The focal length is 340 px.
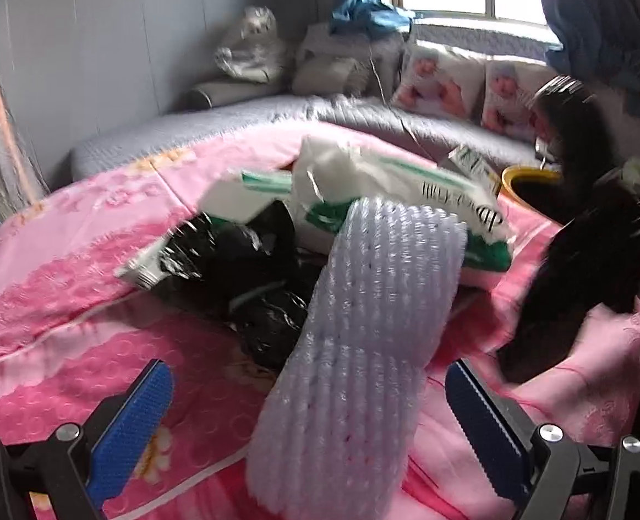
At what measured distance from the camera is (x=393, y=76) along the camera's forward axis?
157.3 cm

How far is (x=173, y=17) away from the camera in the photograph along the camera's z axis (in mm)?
1489

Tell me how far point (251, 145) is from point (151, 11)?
5.627ft

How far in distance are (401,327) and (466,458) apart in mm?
82

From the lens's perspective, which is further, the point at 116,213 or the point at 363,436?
the point at 116,213

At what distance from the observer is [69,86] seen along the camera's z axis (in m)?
1.271

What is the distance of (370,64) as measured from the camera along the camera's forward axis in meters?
1.626

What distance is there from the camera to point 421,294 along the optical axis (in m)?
0.148

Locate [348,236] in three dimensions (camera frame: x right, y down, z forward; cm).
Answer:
(1.3, -1.1, 16.1)

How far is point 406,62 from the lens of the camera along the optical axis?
4.717ft

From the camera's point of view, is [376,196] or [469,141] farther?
[469,141]

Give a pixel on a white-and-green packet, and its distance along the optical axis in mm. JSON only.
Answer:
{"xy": [399, 182], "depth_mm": 217}

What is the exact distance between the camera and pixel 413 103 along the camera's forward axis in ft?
4.431

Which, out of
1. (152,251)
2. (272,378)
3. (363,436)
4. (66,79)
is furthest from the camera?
(66,79)

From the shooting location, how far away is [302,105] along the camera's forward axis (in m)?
1.519

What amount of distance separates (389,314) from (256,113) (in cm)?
152.3

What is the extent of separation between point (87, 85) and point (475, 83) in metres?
1.956

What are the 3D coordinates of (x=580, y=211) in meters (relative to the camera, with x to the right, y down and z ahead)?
(0.141, -0.027, 0.142)
